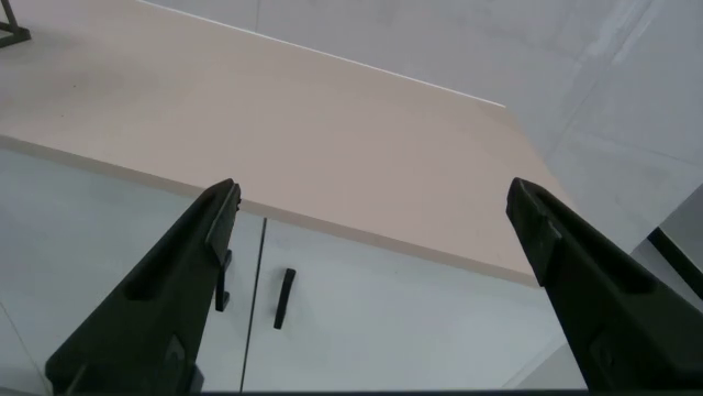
Which of these is closer to the viewer: the surface at (x=160, y=83) or the surface at (x=529, y=106)? Format: JSON
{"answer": "surface at (x=160, y=83)"}
Would you say the surface at (x=255, y=87) or the surface at (x=207, y=164) is farther from the camera? Format: JSON
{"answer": "surface at (x=255, y=87)"}
The surface at (x=589, y=320) — depth, in cm? Format: JSON
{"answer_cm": 8.2}
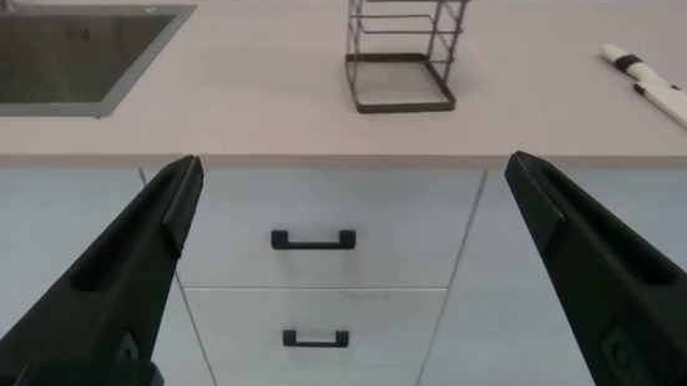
Which of these is closer to the viewer: the surface at (x=328, y=89) or the surface at (x=312, y=18)? Format: JSON
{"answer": "surface at (x=328, y=89)"}
Would you say the surface at (x=183, y=24) or the surface at (x=176, y=90) is farther from the camera? Format: JSON
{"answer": "surface at (x=183, y=24)"}
The surface at (x=74, y=218) — depth, in cm? Format: JSON
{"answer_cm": 46.5}
